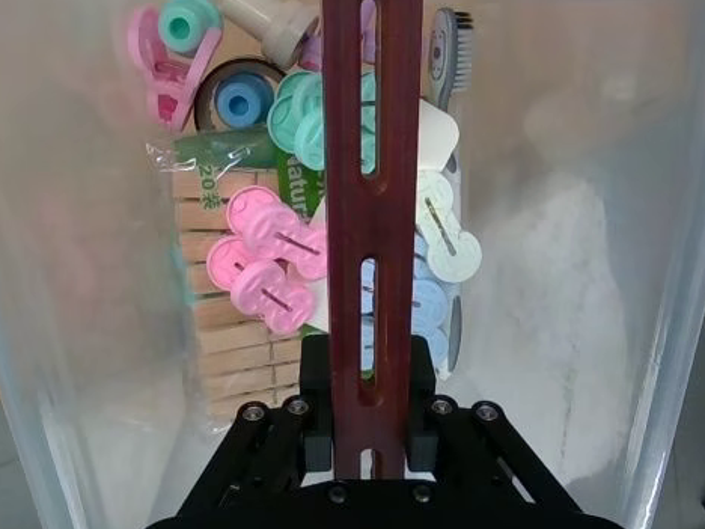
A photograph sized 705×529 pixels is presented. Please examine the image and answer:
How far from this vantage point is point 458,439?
0.485 feet

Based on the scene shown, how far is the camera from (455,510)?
0.118 metres

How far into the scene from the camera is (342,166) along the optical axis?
13.3 cm

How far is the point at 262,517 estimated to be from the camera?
0.381ft

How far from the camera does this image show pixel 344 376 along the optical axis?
0.150 metres

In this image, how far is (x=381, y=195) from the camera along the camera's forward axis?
13.7cm

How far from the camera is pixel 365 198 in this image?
137 mm

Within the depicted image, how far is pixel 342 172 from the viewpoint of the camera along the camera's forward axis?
13.4 cm

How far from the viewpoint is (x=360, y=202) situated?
0.137 m
